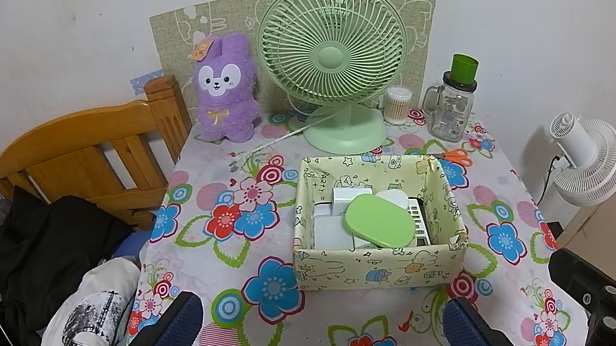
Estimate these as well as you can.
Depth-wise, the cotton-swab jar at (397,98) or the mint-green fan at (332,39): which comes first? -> The mint-green fan is nearer.
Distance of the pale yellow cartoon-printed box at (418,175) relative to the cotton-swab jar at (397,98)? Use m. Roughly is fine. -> 0.24 metres or so.
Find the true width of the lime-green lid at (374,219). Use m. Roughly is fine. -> Something like 0.09 metres.
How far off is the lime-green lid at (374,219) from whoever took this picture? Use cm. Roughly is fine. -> Depth: 36 centimetres.
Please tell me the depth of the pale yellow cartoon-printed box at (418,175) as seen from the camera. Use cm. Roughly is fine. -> 40 centimetres.
